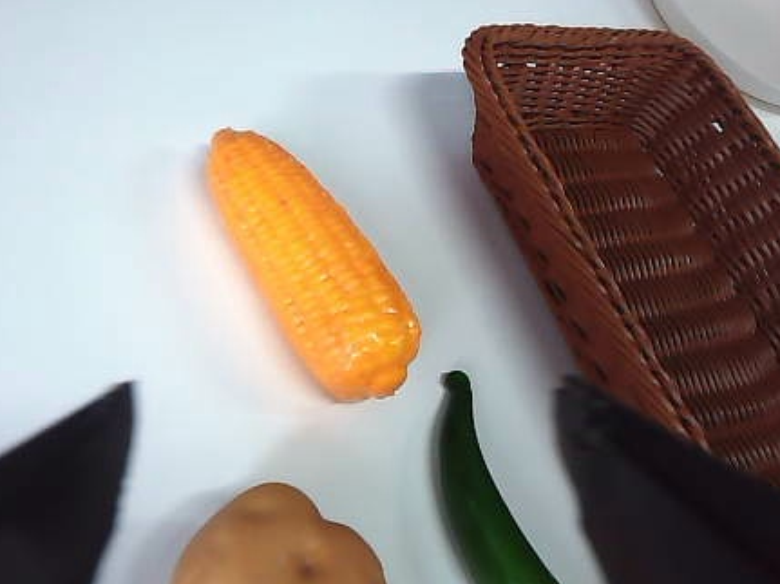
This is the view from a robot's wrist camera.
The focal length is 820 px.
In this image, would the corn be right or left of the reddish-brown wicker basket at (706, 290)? left
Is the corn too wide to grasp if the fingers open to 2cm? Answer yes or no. Yes
